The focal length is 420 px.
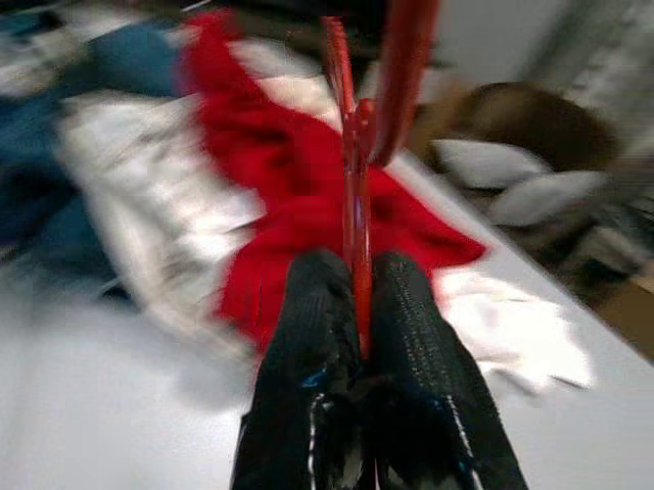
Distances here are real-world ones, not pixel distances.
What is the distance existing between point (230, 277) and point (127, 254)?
0.265ft

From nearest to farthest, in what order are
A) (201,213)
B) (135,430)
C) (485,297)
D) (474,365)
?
(474,365) < (135,430) < (201,213) < (485,297)

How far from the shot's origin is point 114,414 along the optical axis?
0.270m

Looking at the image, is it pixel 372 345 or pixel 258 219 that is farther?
pixel 258 219

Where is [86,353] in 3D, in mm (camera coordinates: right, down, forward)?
(-170, 78, 294)

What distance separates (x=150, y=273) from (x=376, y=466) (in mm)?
298

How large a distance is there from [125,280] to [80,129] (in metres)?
0.114

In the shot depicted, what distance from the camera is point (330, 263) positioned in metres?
0.078

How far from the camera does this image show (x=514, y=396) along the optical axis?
1.308 ft

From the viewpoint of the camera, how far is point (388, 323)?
6.7 cm

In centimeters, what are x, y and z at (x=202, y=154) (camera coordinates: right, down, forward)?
(-10.1, -7.2, 33.7)

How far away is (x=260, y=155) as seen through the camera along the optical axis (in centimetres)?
36.0

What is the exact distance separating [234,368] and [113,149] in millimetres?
182

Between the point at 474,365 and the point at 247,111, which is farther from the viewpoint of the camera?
the point at 247,111

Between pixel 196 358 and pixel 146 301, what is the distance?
0.057 metres

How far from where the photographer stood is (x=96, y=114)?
29.4 cm

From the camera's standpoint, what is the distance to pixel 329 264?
0.077 m

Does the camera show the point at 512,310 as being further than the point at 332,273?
Yes

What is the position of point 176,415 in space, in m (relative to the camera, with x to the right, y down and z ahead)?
(-0.102, 0.117, 0.281)

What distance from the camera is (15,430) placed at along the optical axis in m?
0.247

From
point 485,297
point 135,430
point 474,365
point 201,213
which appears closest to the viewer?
point 474,365

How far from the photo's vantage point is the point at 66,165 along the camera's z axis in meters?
0.329

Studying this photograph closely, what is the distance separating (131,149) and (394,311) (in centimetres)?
28.6
